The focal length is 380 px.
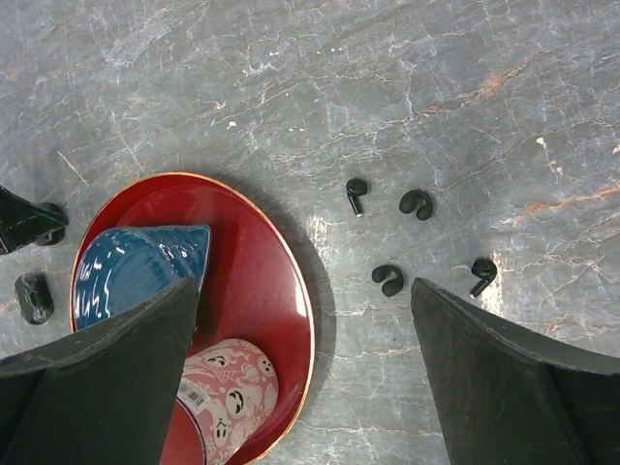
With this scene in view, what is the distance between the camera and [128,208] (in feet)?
1.38

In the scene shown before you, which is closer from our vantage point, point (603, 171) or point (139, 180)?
point (603, 171)

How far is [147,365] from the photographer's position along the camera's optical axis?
10.3 cm

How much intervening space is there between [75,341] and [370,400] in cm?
29.6

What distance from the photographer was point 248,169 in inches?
14.47

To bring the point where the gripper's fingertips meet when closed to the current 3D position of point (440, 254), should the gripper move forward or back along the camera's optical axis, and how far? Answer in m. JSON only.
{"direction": "forward", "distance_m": 0.156}

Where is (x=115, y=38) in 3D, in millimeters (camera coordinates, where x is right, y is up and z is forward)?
(-218, 221, 424)

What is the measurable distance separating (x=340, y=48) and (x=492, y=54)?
0.12 meters

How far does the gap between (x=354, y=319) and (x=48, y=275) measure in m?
0.41

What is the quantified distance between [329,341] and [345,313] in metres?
0.03

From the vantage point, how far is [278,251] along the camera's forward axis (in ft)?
1.16

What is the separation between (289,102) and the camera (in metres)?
0.35

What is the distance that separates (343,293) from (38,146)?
1.431 feet

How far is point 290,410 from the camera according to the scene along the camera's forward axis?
34.4 centimetres

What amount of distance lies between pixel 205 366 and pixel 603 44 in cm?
37.3

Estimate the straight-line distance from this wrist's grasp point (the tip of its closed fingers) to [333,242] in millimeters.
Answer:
191

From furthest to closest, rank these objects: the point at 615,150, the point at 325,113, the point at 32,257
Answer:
the point at 32,257 > the point at 325,113 > the point at 615,150

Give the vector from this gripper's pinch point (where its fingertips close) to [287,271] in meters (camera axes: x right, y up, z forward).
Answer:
(-0.017, -0.015, 0.201)

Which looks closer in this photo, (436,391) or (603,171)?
(436,391)

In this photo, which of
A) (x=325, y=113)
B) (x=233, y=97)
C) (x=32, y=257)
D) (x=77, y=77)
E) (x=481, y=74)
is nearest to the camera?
(x=481, y=74)

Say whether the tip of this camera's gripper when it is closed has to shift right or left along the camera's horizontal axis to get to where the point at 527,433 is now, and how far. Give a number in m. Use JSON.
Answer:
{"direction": "right", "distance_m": 0.044}

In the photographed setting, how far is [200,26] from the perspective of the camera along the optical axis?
381mm

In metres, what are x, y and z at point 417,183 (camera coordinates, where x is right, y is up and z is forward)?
(0.089, 0.041, 0.309)

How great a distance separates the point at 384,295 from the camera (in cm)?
32.4

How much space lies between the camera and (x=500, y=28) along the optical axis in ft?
0.92

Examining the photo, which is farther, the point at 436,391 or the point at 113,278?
the point at 113,278

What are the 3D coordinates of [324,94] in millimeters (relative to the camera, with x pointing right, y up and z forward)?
(14, 123, 335)
